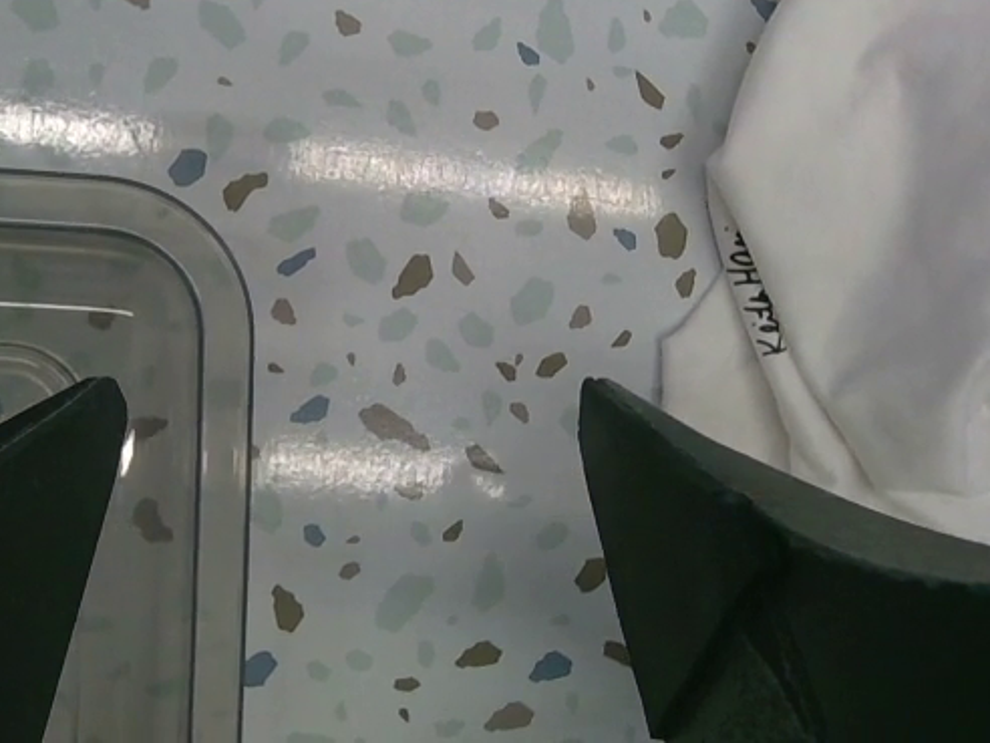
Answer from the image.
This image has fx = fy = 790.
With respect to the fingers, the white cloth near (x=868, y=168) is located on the right.
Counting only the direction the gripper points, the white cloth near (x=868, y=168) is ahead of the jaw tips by 14.9 cm.
